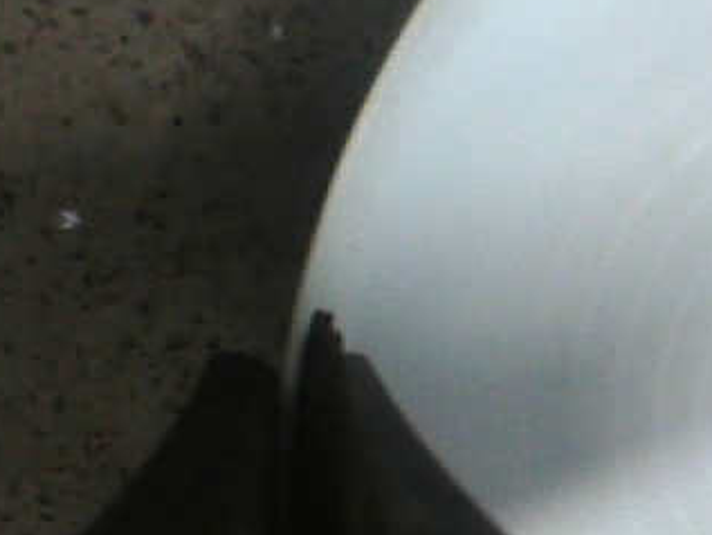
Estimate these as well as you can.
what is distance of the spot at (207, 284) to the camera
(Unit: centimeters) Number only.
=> 14.7
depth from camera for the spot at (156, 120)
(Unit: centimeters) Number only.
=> 14.3
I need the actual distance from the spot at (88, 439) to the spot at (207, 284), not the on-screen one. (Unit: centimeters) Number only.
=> 2.5
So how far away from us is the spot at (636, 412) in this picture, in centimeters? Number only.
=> 16.3
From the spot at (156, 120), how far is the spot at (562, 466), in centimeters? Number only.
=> 7.4
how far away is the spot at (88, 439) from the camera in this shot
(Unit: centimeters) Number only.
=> 14.4
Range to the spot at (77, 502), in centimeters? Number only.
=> 14.4
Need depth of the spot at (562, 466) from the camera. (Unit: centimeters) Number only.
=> 16.0
